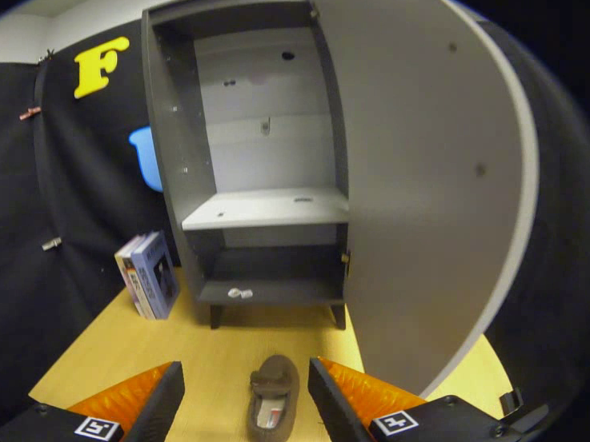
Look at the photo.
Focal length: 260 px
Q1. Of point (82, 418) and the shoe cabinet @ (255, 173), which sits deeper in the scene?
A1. the shoe cabinet @ (255, 173)

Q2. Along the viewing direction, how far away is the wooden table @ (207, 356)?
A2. around 0.49 m

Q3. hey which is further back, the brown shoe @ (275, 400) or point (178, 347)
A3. point (178, 347)

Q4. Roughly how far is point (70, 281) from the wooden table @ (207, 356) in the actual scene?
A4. around 0.76 m

